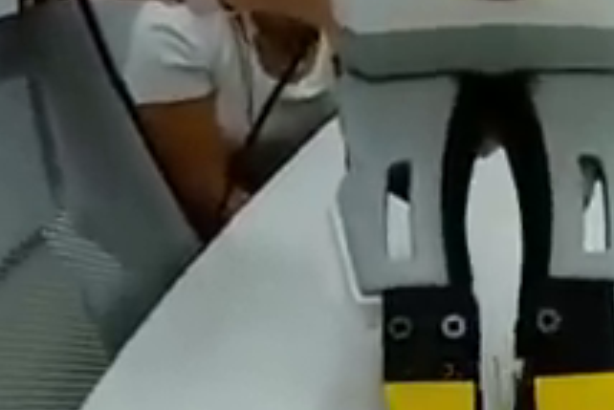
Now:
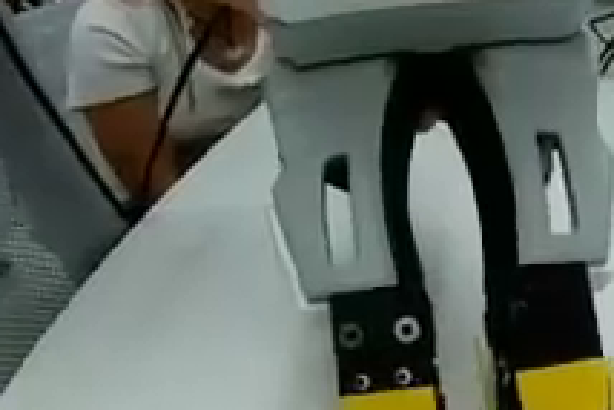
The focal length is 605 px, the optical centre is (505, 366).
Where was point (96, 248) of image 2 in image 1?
[172, 262]
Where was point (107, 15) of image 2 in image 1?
[172, 19]
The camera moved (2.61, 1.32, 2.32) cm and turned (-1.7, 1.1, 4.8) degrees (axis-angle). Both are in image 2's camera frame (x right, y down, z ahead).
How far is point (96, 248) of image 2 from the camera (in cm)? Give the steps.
Match in image 1: (172, 262)
Lens distortion: too large to triangulate
Depth by eye: about 26.7 cm
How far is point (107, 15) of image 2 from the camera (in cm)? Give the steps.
Match in image 1: (172, 19)
Lens distortion: too large to triangulate
Depth by eye: about 49.2 cm
